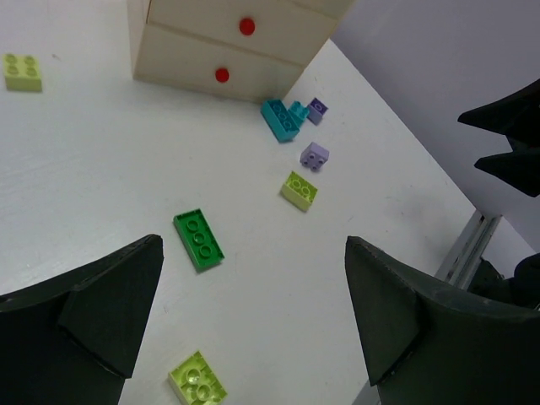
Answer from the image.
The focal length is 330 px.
Suppose the camera faces due south. Is the red knob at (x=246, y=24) on the west or east side of the lime brick at (x=21, y=69)?
Answer: West
If someone said the lime brick at (x=21, y=69) is to the right of the red knob in this photo, would they be right?
Answer: No
